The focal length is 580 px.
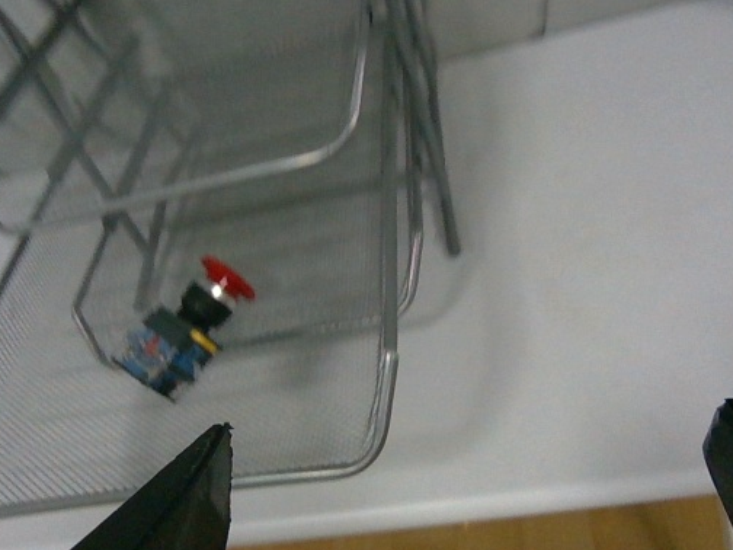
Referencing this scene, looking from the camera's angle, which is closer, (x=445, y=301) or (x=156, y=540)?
(x=156, y=540)

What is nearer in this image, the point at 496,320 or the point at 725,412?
the point at 725,412

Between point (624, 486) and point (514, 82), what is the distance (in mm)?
392

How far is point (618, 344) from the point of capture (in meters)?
0.360

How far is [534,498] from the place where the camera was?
1.046ft

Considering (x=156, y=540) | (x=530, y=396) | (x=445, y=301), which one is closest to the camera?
(x=156, y=540)

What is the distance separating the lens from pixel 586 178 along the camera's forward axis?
1.491ft

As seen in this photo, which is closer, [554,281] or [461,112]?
[554,281]

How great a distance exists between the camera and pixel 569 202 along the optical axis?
0.444m

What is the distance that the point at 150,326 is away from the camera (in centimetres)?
32.3

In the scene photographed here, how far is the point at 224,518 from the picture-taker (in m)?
0.095

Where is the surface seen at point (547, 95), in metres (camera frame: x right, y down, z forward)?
(0.167, -0.165, 0.530)

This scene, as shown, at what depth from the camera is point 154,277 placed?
0.534 meters

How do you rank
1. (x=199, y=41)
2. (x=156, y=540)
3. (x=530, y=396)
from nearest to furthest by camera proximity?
(x=156, y=540) < (x=530, y=396) < (x=199, y=41)

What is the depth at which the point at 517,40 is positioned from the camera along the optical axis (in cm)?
58.3

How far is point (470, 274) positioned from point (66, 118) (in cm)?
33.7

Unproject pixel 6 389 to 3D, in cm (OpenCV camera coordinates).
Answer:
(-21.6, 6.9, 35.5)

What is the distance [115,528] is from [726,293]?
0.387 meters

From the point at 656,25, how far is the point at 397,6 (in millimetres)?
331

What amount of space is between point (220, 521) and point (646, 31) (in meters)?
0.600

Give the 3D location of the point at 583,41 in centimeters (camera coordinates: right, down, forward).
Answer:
(21.3, -22.8, 56.1)

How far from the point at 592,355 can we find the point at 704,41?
1.119ft

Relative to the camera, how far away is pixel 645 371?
1.125 feet
